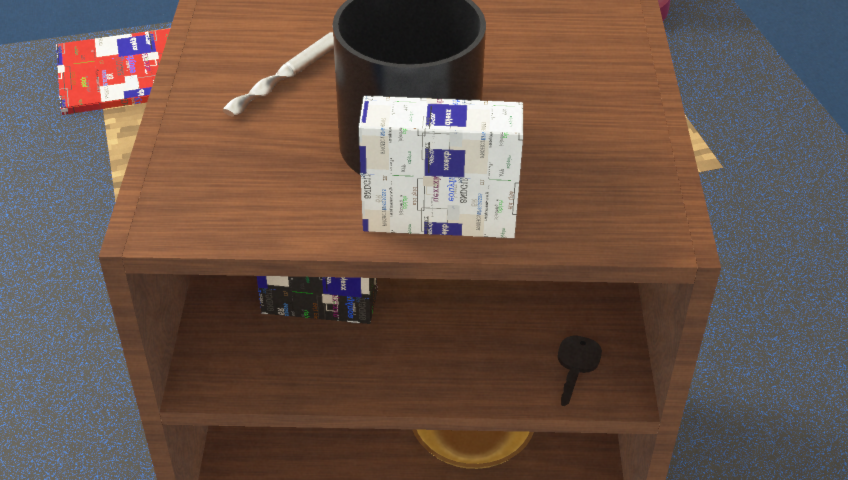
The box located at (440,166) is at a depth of 59.3 centimetres.
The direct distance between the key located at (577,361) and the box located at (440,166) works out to 20.1 centimetres.
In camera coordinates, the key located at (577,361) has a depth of 73.2 centimetres.
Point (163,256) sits 61.3 centimetres from the camera.
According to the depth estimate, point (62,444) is 102.5 centimetres from the camera.
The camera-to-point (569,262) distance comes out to 61.3 centimetres.
